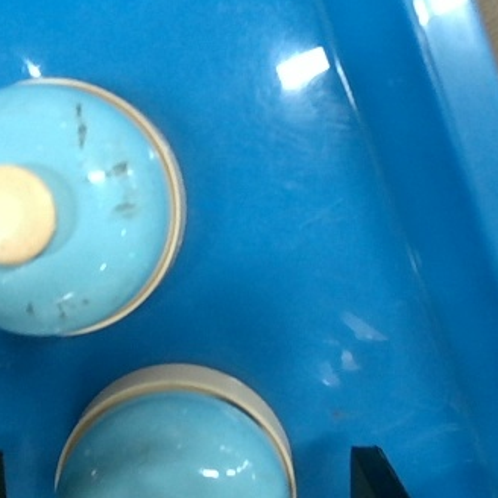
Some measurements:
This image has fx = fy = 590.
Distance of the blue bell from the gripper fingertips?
approximately 3.2 centimetres

